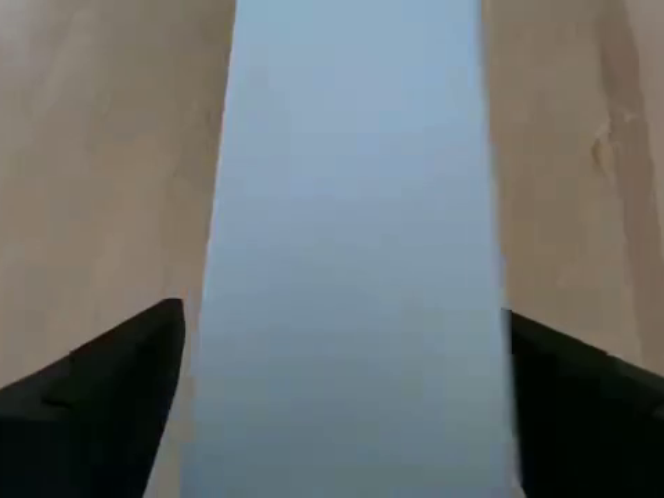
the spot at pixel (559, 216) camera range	16.5 cm
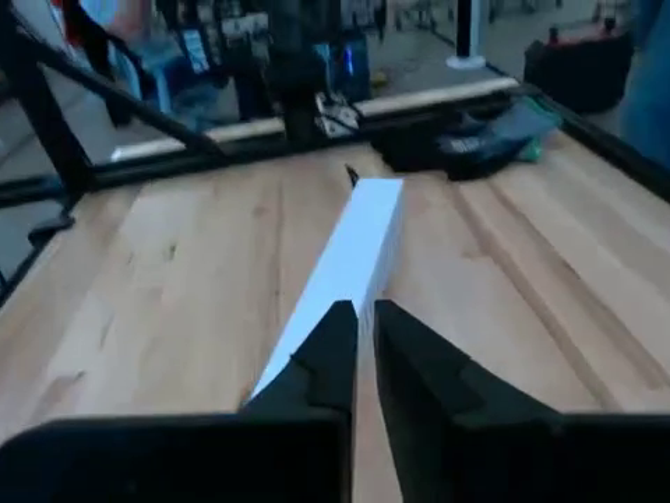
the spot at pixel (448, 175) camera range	57.2 cm
